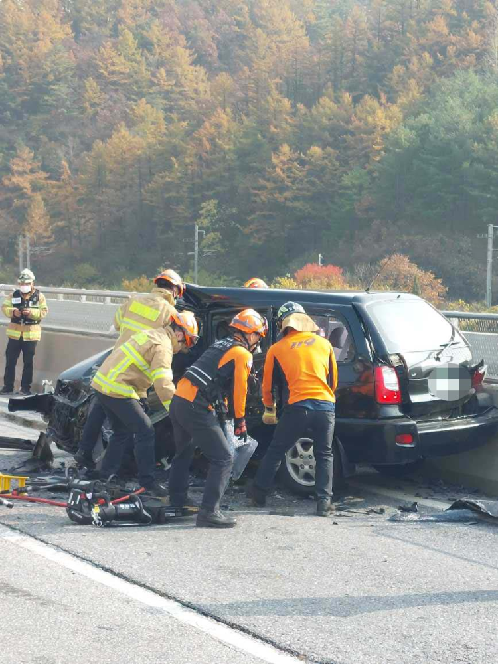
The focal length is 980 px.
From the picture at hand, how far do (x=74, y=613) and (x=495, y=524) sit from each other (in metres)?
3.28

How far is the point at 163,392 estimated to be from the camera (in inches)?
281

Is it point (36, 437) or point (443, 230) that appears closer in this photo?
point (36, 437)

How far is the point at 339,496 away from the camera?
25.1 feet

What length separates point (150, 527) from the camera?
6.76 meters

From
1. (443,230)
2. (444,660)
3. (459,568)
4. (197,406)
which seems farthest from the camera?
(443,230)

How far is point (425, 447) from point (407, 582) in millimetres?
1843

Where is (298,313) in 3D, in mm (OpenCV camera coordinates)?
(362, -138, 7176)

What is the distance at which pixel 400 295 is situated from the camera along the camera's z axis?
768 centimetres

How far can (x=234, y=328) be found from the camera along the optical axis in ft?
22.1

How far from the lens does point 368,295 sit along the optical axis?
7.50 metres

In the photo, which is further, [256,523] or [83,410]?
[83,410]

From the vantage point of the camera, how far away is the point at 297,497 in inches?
300

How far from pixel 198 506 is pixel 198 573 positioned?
1.69 metres

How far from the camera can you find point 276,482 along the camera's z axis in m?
8.05

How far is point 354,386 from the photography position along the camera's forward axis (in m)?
7.22

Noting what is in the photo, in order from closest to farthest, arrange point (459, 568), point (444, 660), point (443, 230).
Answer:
point (444, 660) → point (459, 568) → point (443, 230)

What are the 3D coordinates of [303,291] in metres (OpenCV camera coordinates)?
(0.44, -0.33, 7.82)

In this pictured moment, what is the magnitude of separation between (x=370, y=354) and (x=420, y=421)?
0.63m

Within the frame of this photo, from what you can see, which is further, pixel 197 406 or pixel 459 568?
pixel 197 406

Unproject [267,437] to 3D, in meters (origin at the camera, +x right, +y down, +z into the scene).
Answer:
(0.14, 0.84, 7.74)

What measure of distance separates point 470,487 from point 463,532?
51.4 inches

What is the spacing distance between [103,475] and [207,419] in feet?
4.14
